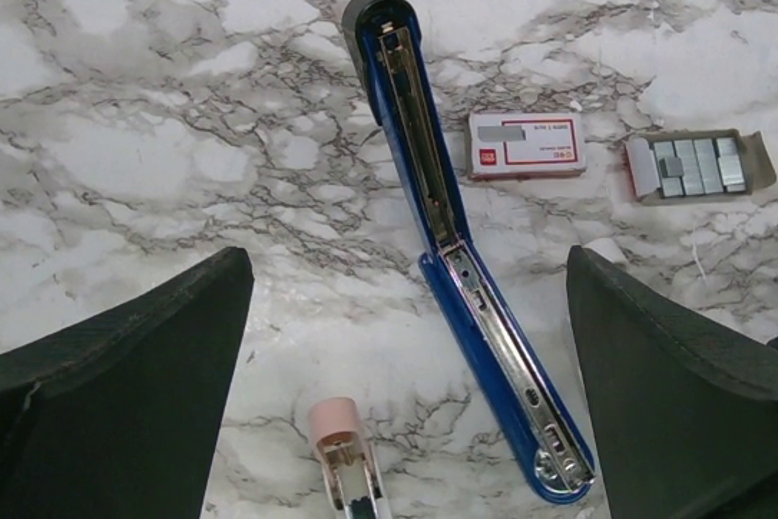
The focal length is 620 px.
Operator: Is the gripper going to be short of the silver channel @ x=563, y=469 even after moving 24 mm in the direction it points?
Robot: No
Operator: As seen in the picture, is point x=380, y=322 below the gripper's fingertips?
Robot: Yes
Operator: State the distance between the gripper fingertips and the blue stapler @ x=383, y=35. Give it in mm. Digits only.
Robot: 129
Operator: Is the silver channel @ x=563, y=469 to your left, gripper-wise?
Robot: No
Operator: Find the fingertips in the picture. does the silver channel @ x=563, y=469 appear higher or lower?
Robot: Lower
